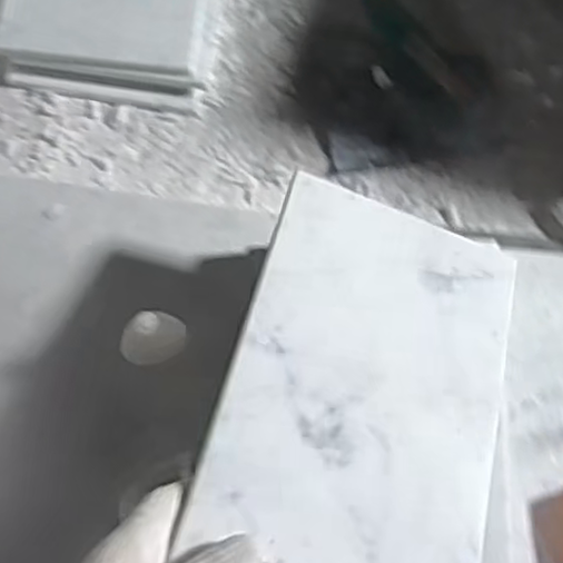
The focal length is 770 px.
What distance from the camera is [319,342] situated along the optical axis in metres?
0.430

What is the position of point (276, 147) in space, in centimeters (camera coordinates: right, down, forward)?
(-0.4, -10.7, 60.7)

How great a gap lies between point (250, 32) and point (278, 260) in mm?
271

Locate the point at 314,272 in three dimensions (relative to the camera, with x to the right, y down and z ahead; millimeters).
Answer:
(18, -6, 445)

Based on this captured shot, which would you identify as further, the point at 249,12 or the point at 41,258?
the point at 249,12

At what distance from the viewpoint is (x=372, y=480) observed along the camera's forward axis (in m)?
0.409

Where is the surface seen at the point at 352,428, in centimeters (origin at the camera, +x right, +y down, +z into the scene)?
(3.7, 7.7, 41.7)

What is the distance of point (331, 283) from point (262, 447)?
0.104 m

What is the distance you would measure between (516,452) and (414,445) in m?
0.153

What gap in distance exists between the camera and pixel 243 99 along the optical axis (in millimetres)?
614

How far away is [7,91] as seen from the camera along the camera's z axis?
597mm

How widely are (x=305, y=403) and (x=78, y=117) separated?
12.52 inches

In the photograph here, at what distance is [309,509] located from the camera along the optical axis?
0.393 meters

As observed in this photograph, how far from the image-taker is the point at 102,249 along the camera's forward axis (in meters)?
0.557

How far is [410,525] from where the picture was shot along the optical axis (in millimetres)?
405

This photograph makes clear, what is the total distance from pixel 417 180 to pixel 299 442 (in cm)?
27.1

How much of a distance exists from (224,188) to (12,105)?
18.1 cm

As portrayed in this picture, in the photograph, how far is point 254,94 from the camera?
61.6cm

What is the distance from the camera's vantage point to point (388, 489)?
0.410m
